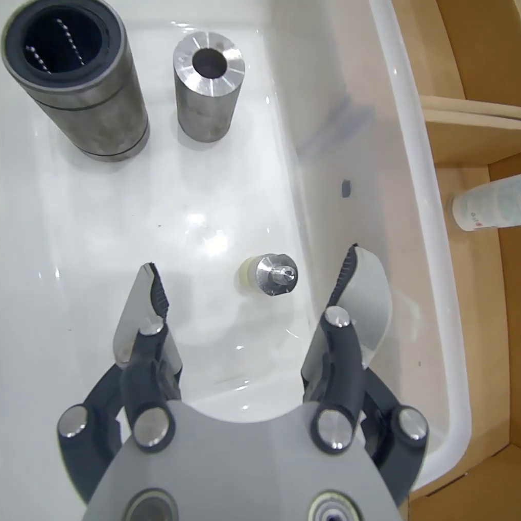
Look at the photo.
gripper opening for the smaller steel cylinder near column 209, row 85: 4 cm
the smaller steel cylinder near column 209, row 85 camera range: 13 cm
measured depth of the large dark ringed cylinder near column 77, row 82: 10 cm
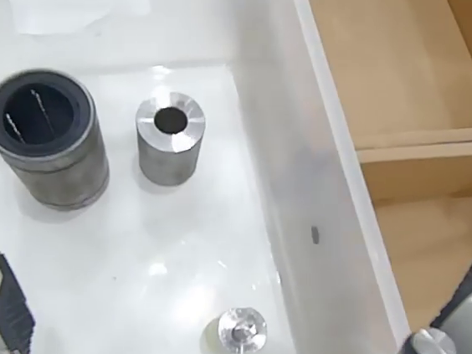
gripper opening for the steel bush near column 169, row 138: 4 cm
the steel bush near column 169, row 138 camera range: 22 cm
